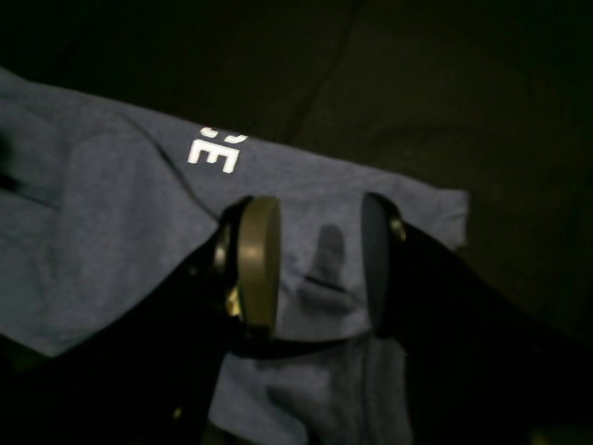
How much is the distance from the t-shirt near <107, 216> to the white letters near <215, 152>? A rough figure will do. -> They're about 4 inches apart.
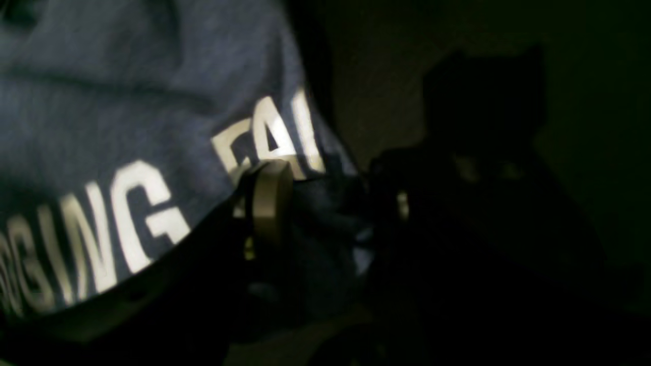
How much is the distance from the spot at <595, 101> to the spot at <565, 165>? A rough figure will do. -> They're about 1 inch apart.
